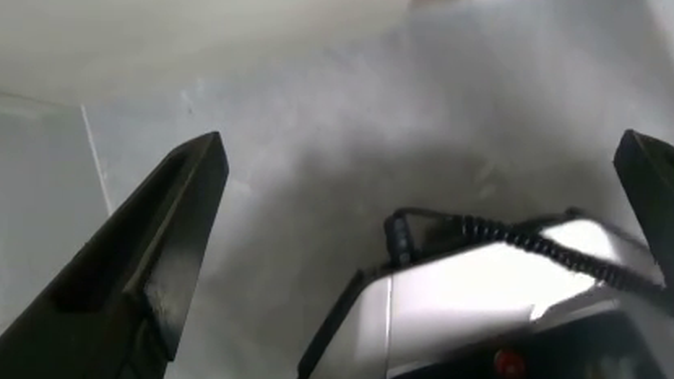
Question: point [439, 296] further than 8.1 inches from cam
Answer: yes

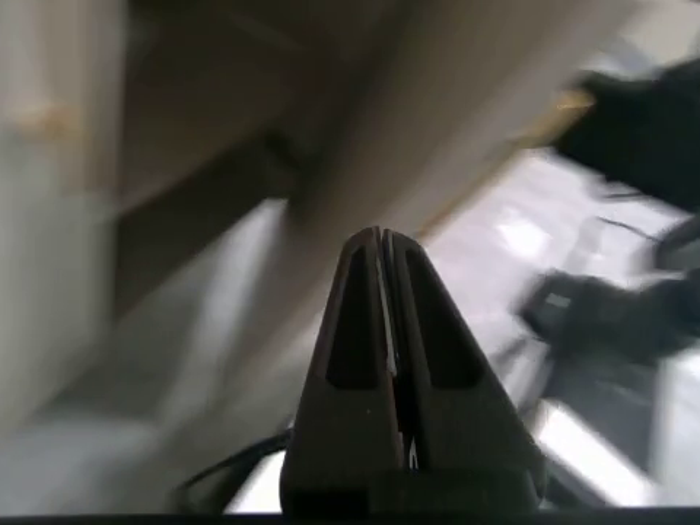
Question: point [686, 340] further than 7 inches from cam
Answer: yes

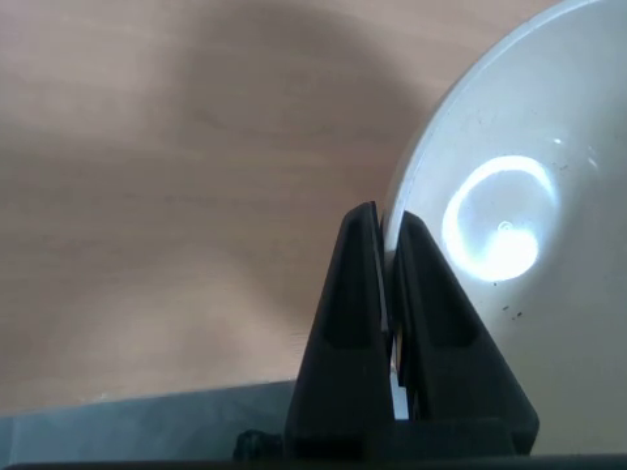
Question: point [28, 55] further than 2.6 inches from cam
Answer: yes

